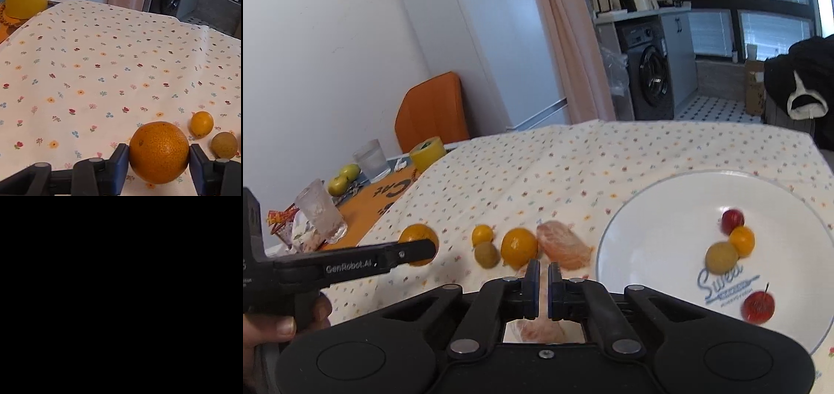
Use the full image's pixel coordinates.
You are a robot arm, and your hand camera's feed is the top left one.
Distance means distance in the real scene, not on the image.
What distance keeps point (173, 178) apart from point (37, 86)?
6.41 inches

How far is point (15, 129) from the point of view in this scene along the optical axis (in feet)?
0.691

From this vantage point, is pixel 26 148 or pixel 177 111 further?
pixel 177 111

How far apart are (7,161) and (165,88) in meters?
0.197

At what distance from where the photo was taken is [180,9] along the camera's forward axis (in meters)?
2.191

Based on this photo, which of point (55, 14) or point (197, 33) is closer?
point (55, 14)

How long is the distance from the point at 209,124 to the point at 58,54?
19.6 centimetres

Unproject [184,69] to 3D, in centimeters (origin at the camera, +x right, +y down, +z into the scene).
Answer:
(8.6, -3.9, 32.9)

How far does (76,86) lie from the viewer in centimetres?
27.3

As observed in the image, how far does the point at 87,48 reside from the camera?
33.6 centimetres

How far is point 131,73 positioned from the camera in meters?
0.307

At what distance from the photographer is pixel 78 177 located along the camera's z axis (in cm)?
9.1

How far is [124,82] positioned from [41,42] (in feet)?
0.387

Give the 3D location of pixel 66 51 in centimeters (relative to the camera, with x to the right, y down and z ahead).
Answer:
(-7.2, -6.0, 32.0)

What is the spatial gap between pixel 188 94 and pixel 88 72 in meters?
0.122

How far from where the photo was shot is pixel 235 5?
234.6 cm

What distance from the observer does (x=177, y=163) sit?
138 millimetres

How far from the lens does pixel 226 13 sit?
2463 mm

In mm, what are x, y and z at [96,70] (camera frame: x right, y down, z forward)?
(-29, -33, 300)

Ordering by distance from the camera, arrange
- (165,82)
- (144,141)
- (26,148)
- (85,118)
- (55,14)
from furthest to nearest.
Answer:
1. (55,14)
2. (165,82)
3. (85,118)
4. (26,148)
5. (144,141)

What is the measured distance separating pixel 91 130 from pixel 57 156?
0.050 meters

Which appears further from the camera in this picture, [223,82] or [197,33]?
[197,33]

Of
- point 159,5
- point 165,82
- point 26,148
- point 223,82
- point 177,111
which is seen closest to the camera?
point 26,148
